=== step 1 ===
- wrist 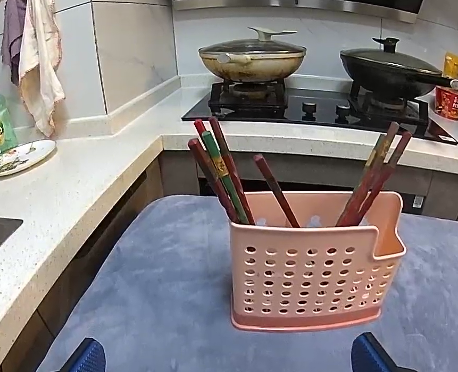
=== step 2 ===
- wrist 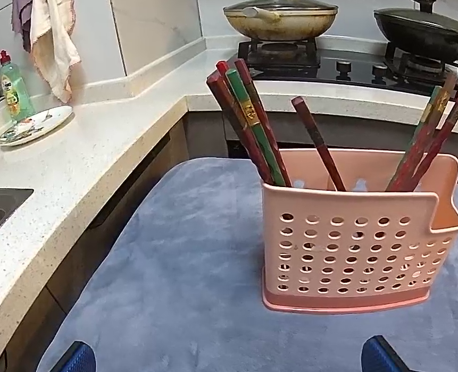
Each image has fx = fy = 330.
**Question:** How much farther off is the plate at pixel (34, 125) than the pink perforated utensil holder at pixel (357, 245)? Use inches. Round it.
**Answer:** About 17 in.

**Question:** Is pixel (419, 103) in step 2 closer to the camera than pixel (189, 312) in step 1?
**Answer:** No.

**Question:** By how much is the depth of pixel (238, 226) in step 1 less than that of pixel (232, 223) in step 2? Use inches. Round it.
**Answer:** 5 in.

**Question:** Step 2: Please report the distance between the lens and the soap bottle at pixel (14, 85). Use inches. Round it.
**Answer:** About 29 in.

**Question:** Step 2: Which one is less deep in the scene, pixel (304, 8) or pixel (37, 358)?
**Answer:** Pixel (37, 358).

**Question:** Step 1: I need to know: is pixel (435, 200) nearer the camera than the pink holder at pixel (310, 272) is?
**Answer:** No.

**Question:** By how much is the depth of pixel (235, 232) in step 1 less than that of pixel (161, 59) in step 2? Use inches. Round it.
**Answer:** 23 in.

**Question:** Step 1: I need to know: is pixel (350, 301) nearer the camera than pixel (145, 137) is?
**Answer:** Yes.

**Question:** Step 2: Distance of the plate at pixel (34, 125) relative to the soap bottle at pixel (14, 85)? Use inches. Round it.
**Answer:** About 8 in.

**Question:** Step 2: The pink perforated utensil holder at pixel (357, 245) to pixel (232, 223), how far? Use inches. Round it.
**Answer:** About 8 in.

